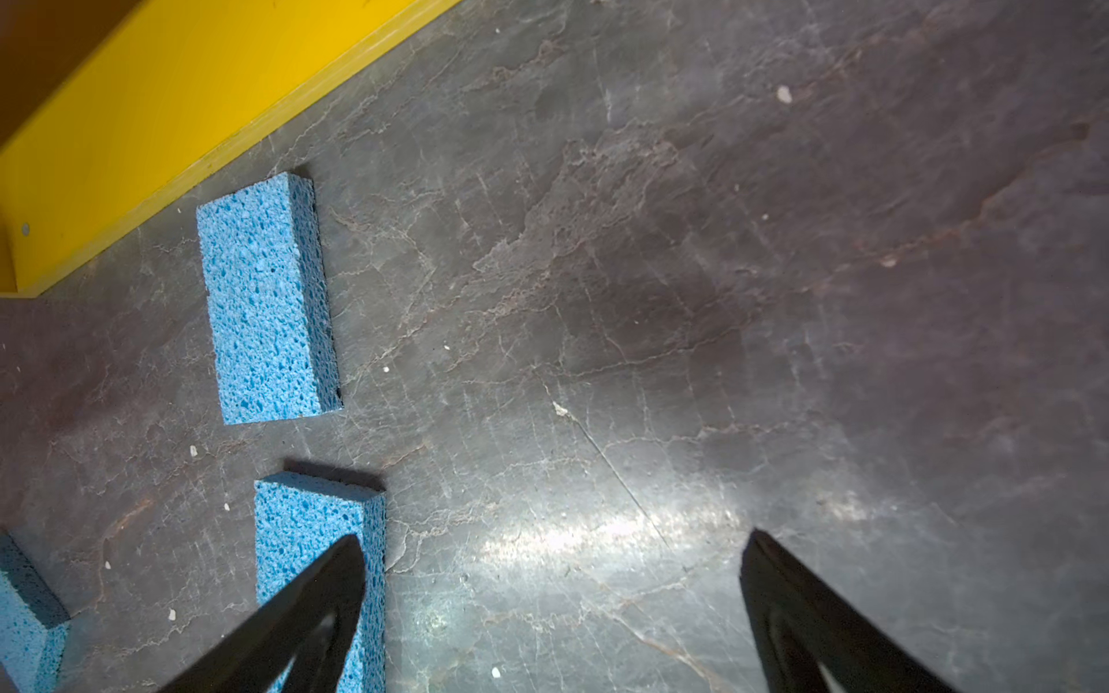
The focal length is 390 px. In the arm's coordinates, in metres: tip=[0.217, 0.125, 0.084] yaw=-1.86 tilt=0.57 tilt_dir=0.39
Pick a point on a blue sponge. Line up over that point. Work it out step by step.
Blue sponge: pixel (260, 234)
Going straight down, the gripper lands at: (609, 460)
Offset right in the picture ≈ -0.184 m
Offset up in the picture ≈ 0.099 m
Picture right, in the arm's axes = (cos(yaw), sin(yaw)) = (cos(-1.86), sin(-1.86)) = (-0.285, -0.958)
Picture up, in the arm's axes = (-sin(yaw), cos(yaw)) = (0.958, -0.285)
Move = offset right * picture right + offset up * picture up = -0.184 * (-0.285, -0.958) + 0.099 * (0.958, -0.285) = (0.147, 0.148) m
Target = tip + move = (0.217, 0.125) + (0.147, 0.148) = (0.364, 0.273) m
Length of the move = sqrt(0.147^2 + 0.148^2) = 0.209 m
Lined up to begin with (within 0.02 m)? 0.209 >= 0.02, so no
